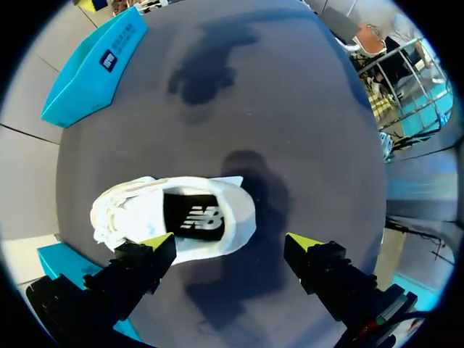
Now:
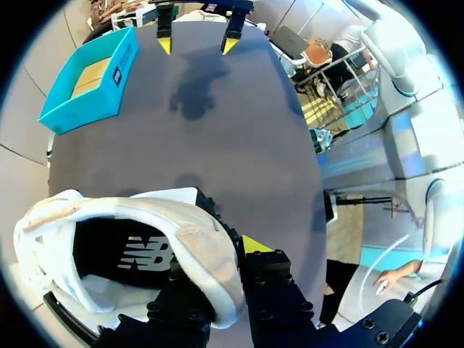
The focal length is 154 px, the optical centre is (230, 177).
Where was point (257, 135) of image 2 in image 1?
[302, 133]
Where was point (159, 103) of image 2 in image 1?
[156, 86]
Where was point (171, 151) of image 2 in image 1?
[159, 155]
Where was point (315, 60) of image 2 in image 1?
[368, 48]
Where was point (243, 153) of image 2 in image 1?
[275, 165]
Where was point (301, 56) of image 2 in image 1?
[354, 42]
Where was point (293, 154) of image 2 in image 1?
[357, 171]
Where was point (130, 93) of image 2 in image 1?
[128, 78]
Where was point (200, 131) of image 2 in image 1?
[204, 124]
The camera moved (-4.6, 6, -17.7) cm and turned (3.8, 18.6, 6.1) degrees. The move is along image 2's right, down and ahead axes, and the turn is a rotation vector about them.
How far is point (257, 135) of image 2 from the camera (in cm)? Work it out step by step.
Match in image 1: (302, 133)
Lens distortion: too large to triangulate
Depth by eye ≈ 43.8 cm
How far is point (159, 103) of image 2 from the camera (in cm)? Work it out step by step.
Match in image 1: (156, 86)
Lens distortion: too large to triangulate
Depth by eye ≈ 38.0 cm
